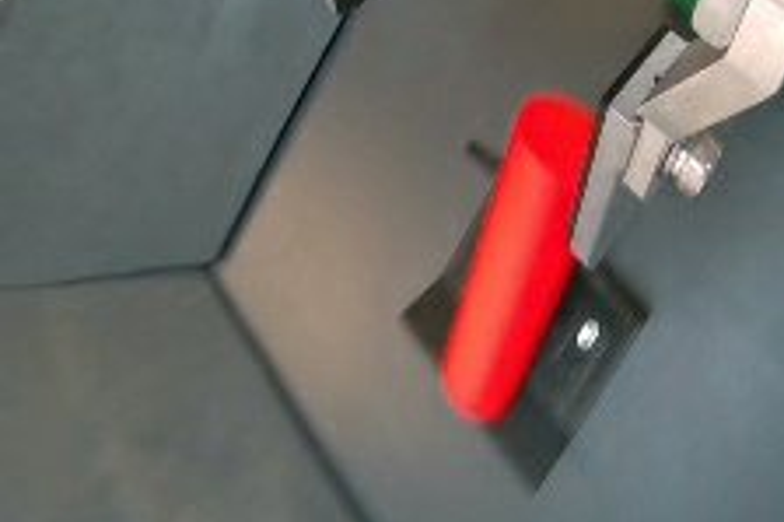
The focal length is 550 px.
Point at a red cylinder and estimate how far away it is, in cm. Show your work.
Location: (519, 268)
Endpoints: (476, 245), (570, 274)
Apparent size = √((570 − 476)² + (274 − 245)²) = 98 px
Actual size ≈ 4.9 cm
Distance from the camera = focal length × actual size / apparent size = 550 × 4.9 / 98 = 27.5 cm
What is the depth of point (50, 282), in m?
0.46
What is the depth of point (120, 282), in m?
0.47
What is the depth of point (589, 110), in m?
0.36
